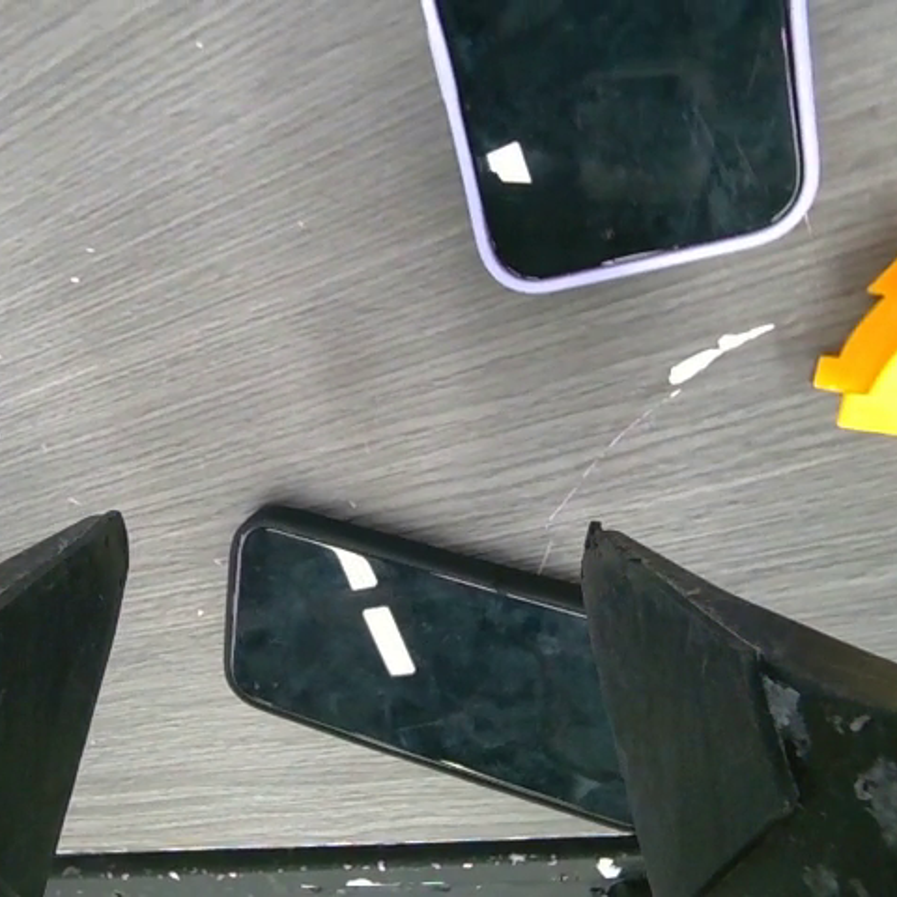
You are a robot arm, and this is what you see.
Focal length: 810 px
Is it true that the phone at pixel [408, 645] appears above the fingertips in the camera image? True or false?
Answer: False.
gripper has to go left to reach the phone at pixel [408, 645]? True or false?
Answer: false
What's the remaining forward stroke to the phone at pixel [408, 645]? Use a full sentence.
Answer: Ignoring sideways offset, the phone at pixel [408, 645] is ahead of the fingertips along the approach axis by 3.1 centimeters.
